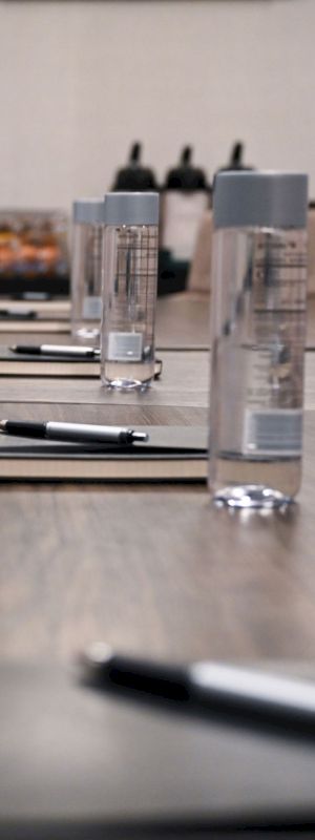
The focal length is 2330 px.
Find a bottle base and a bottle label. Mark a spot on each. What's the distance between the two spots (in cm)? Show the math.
Bottle base: pixel (251, 497), depth ≈ 154.5 cm
Bottle label: pixel (273, 433), depth ≈ 150.6 cm
Offset in the image plane ≈ 4.4 cm
Depth offset = 154.5 − 150.6 = 3.9 cm
Distance = √(offset in the image plane² + depth offset²) = √(4.4² + 3.9²) = 5.9 cm
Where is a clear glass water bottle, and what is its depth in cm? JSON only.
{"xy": [256, 338], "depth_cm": 151.6}
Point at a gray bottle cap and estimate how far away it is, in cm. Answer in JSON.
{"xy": [260, 200], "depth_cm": 146.8}
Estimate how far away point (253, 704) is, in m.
1.075
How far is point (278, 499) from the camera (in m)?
1.557
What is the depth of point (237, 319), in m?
1.514
